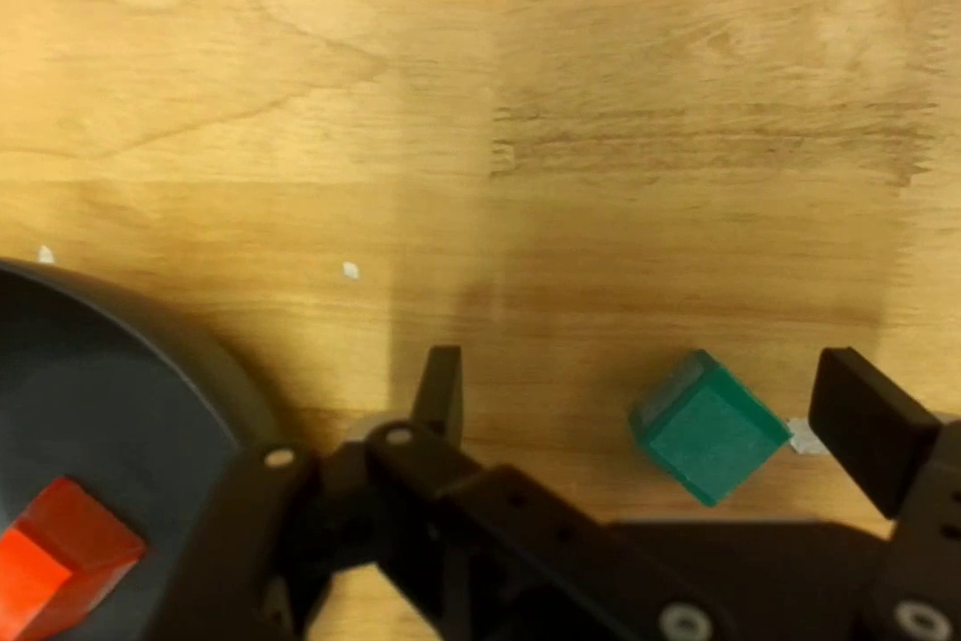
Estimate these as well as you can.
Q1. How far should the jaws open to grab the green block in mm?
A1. Approx. 38 mm

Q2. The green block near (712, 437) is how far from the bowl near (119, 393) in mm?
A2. Approx. 201 mm

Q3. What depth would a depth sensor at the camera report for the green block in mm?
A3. Approx. 195 mm

